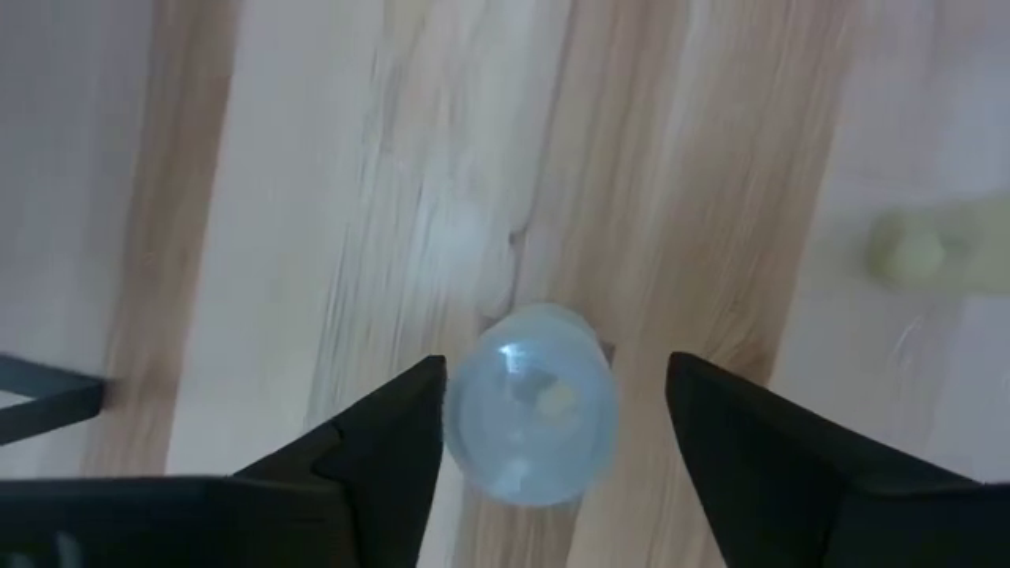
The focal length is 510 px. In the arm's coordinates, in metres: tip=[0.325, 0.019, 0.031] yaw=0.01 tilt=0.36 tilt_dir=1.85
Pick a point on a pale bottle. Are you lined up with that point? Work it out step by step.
Pale bottle: at (529, 401)
Where the gripper would land: (556, 379)
Offset right in the image ≈ -0.004 m
Offset up in the image ≈ 0.000 m
Image right, in the arm's axes = (cos(yaw), sin(yaw)) = (cos(0.01), sin(0.01)) = (1.000, 0.010)
Image up, in the arm's axes = (-sin(yaw), cos(yaw)) = (-0.010, 1.000)
Move = offset right · image right + offset up · image up = -0.004 · (1.000, 0.010) + 0.000 · (-0.010, 1.000) = (-0.004, 0.000) m
New position = tip + move = (0.325, 0.019) + (-0.004, 0.000) = (0.321, 0.019) m
Distance to move = √((-0.004)² + 0.000²) = 0.004 m
Lined up (within 0.02 m)? 0.004 < 0.02, so yes
